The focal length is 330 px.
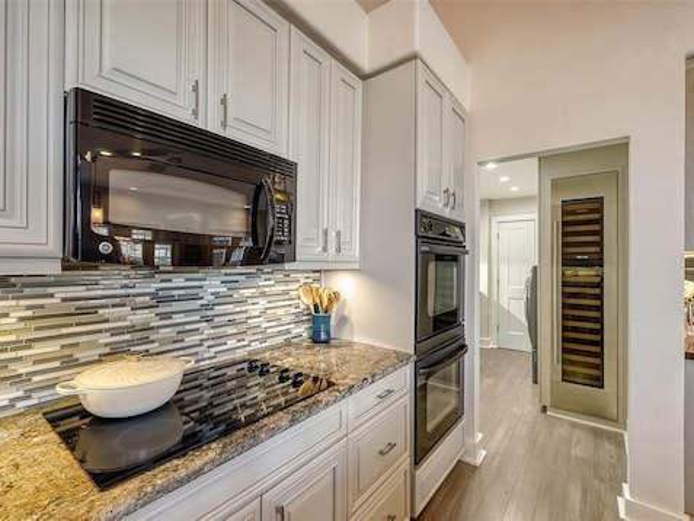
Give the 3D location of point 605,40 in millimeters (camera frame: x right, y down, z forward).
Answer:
(1490, -1281, 2044)

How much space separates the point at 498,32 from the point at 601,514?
301cm

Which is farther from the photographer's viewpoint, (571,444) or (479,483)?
(571,444)

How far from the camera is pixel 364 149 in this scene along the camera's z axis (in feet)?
6.49

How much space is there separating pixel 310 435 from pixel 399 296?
887 millimetres

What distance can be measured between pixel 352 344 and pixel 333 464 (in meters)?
0.76

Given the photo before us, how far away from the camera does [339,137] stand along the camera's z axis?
182 centimetres

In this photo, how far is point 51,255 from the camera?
80 cm

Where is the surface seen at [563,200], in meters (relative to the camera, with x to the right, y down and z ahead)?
(1.92, -0.54, 3.12)

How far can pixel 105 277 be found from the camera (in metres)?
1.16

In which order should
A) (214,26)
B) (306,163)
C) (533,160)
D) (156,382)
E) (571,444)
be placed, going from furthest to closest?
(533,160) → (571,444) → (306,163) → (214,26) → (156,382)

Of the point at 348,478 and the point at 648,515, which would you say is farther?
the point at 648,515

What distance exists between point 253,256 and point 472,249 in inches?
71.1

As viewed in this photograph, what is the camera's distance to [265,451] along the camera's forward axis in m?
0.99

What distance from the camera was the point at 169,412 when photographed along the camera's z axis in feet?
3.40

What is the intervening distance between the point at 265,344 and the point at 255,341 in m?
0.07

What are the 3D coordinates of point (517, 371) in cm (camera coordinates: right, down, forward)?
(210, 139, 432)

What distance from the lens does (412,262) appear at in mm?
1781

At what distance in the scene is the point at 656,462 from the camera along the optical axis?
74.4 inches

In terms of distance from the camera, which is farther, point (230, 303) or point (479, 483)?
point (479, 483)

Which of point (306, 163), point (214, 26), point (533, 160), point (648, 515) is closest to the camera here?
point (214, 26)

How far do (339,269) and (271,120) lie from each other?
2.94 ft

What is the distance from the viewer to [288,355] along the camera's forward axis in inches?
66.7
